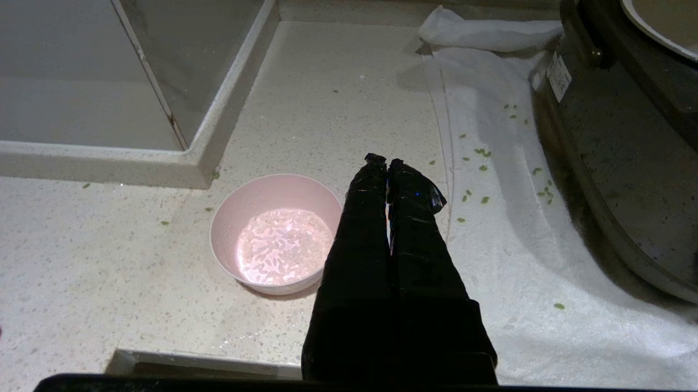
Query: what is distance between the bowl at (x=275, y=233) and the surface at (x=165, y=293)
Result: Best guess: 0.113 metres.
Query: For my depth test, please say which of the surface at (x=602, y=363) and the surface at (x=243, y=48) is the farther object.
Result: The surface at (x=243, y=48) sits farther back.
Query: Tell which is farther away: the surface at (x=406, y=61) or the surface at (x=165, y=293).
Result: The surface at (x=406, y=61) lies farther out.
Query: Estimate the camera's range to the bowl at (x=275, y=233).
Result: I'd say 0.359 metres.
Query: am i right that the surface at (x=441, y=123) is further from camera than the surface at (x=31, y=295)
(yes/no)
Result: Yes.
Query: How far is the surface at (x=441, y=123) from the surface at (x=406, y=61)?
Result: 0.158 metres
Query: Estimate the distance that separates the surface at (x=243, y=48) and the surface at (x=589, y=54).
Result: roughly 0.426 metres
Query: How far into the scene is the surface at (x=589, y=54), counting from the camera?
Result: It's 0.318 metres away.
